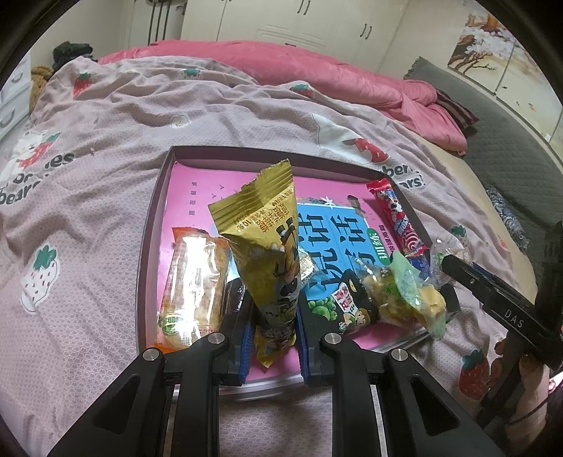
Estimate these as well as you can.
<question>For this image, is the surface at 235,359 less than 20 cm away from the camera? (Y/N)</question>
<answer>Y.</answer>
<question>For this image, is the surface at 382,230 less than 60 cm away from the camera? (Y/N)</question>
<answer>Y.</answer>
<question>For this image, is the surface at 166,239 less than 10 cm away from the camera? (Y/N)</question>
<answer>N.</answer>
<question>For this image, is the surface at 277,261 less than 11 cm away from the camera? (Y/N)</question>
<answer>Y.</answer>
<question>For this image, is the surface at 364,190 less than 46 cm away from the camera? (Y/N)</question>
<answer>Y.</answer>
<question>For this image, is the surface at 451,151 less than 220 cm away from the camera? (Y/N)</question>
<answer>Y.</answer>
